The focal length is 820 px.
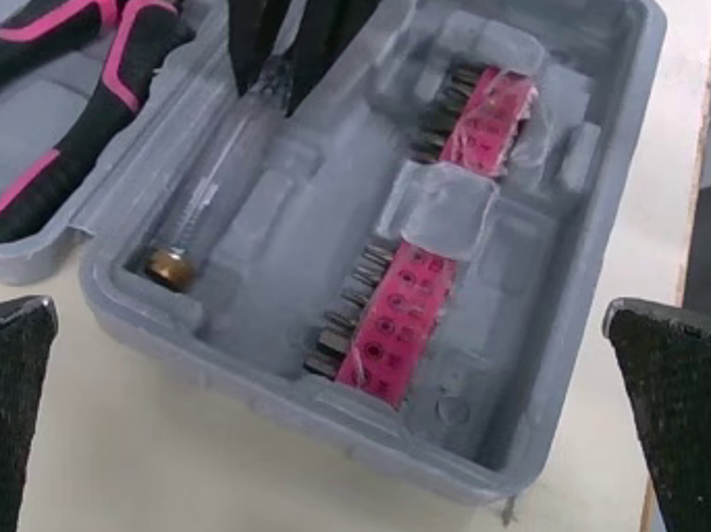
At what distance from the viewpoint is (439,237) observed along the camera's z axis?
0.736ft

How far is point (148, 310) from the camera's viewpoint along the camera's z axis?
0.628 ft

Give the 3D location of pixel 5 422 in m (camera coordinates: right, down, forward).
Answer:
(-0.036, 0.016, 0.081)

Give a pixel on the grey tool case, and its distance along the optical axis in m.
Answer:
[564, 34], 0.293 m

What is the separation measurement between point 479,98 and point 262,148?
0.070 meters

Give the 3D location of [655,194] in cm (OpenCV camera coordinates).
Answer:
(9.4, -2.3, 27.2)

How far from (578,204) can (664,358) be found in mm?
154

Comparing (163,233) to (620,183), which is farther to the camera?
(620,183)

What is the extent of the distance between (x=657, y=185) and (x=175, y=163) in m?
0.155

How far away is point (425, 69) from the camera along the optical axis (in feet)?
0.878

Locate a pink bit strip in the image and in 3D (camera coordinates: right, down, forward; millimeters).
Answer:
(398,318), at (10, 13, 208)

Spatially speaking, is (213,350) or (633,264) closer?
(213,350)

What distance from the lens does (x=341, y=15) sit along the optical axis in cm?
20.1

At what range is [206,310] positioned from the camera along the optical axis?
207 mm

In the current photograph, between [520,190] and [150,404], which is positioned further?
[520,190]

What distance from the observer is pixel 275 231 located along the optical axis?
226 mm

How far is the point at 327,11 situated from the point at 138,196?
6.8 cm

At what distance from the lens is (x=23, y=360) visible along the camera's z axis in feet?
0.292

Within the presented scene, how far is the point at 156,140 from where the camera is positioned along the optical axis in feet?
0.733
